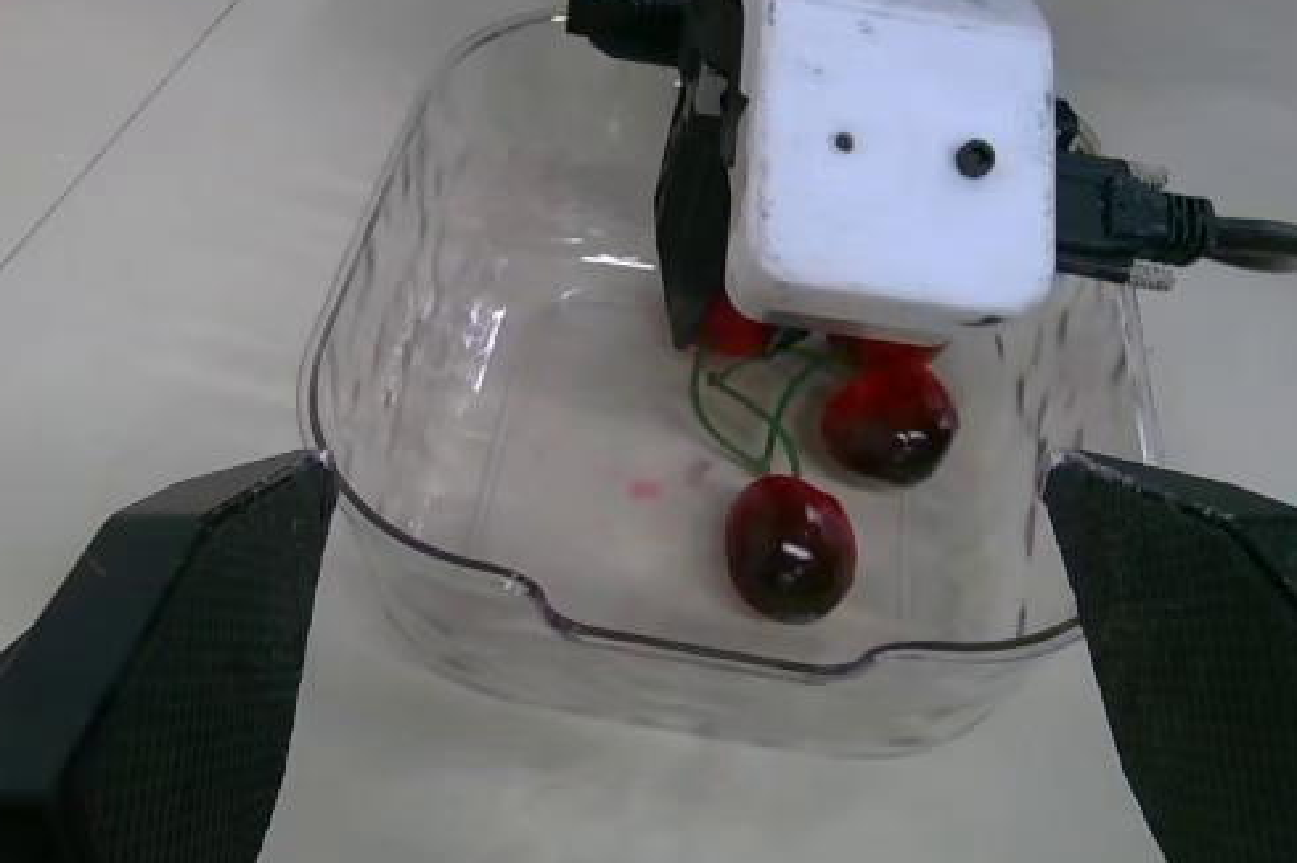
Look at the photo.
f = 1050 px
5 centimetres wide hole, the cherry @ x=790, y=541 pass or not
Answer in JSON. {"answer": true}
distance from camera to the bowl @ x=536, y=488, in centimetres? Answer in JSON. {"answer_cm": 25.7}
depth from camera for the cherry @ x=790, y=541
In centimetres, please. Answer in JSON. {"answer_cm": 22.9}
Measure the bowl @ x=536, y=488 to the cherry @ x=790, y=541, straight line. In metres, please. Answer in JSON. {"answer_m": 0.065}
